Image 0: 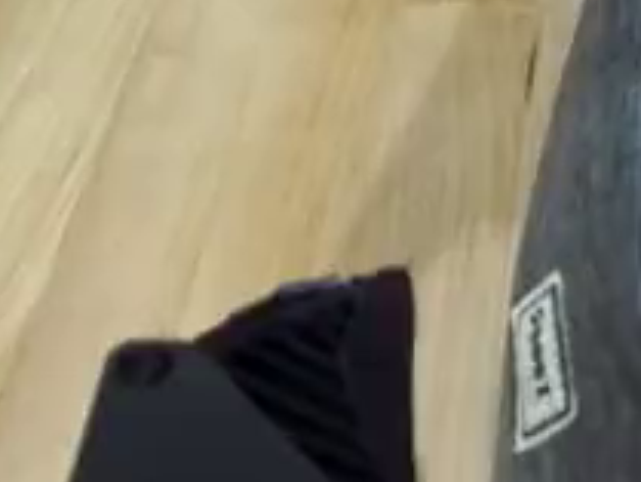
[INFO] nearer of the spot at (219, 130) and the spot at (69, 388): the spot at (69, 388)
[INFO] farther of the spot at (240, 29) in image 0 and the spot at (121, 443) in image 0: the spot at (240, 29) in image 0
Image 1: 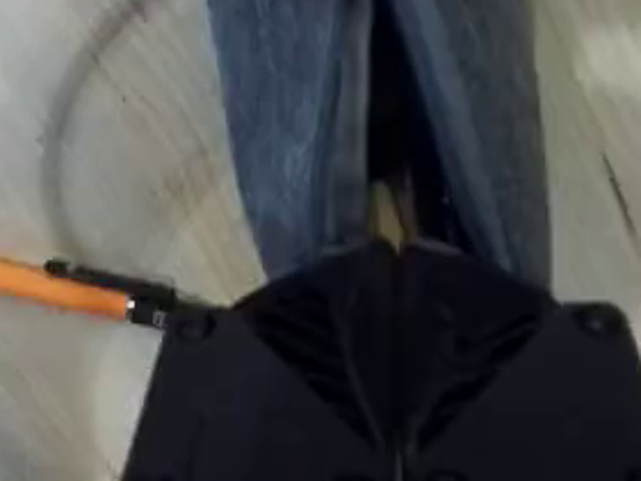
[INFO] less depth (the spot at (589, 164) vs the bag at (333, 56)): the bag at (333, 56)
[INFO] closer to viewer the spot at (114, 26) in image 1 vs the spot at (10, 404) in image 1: the spot at (114, 26) in image 1
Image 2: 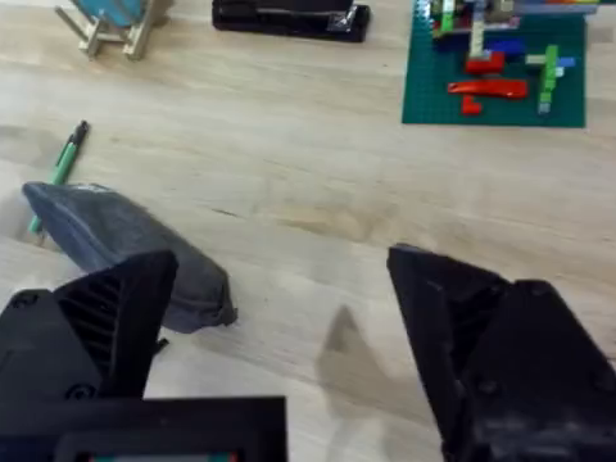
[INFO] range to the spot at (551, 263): 41.0cm
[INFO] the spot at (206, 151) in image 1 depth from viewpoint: 27.9cm
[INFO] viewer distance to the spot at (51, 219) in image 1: 29.1cm
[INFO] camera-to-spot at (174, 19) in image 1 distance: 26.4cm
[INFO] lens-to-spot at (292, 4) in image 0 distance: 39.6cm
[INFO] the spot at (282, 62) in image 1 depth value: 20.7cm
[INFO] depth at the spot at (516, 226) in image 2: 42.4cm
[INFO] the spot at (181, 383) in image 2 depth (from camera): 44.8cm
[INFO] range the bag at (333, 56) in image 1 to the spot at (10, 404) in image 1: 19.8cm
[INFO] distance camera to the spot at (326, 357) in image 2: 42.7cm
